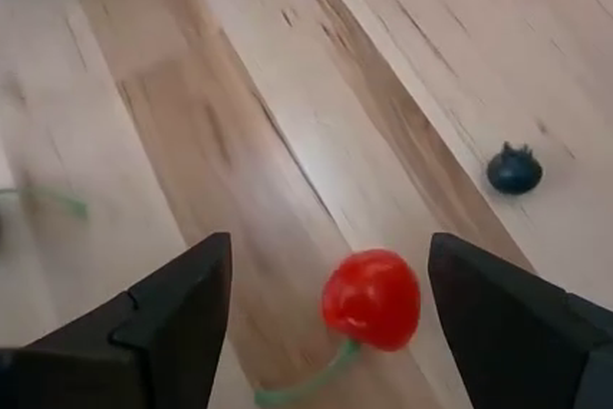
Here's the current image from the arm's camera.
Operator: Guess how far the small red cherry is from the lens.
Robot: In camera coordinates, the small red cherry has a depth of 12 cm.
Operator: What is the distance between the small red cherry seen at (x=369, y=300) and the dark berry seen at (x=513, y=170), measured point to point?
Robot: The small red cherry and the dark berry are 6 cm apart.
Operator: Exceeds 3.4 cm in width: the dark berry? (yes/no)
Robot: No
